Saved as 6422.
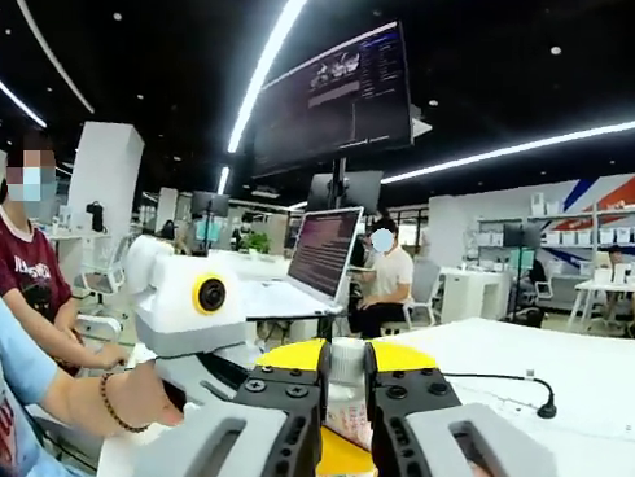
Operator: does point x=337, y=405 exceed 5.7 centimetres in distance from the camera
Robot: Yes.
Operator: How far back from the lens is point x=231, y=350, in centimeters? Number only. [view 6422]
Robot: 17.7
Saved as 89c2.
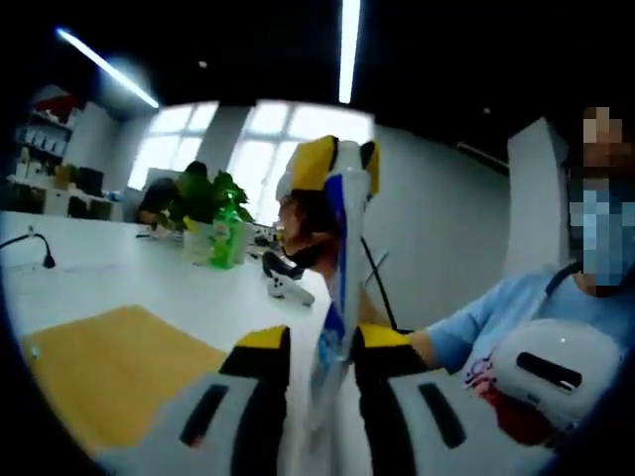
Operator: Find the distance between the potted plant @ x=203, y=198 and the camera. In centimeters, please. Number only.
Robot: 73.7
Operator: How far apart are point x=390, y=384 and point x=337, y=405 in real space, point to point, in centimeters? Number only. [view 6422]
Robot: 4.2
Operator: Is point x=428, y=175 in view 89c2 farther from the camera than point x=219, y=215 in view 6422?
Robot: No.
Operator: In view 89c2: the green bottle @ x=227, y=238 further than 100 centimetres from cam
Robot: No.
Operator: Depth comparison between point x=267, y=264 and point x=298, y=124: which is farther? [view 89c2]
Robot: point x=298, y=124
